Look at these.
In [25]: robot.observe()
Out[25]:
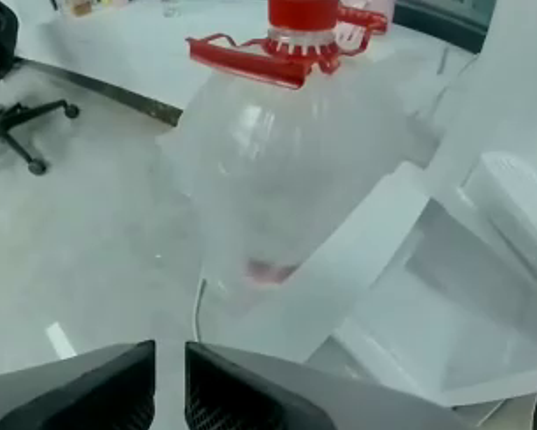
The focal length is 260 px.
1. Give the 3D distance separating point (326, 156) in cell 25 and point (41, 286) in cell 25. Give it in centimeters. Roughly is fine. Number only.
71
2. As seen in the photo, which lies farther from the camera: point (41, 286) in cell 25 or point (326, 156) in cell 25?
point (41, 286) in cell 25
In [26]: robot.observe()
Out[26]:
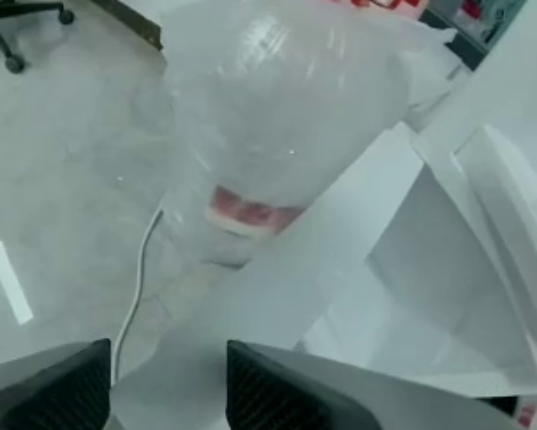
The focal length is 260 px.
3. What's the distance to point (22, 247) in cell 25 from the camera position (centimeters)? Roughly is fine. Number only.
55
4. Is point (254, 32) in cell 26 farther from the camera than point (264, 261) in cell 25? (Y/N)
N
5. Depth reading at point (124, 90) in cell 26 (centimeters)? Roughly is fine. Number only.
66
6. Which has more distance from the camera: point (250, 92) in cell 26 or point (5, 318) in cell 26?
point (5, 318) in cell 26
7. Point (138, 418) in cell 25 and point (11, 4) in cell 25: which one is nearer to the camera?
point (138, 418) in cell 25
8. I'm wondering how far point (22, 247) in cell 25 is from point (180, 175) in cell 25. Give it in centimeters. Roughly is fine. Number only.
68
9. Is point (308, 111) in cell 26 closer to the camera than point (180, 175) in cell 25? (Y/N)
Y
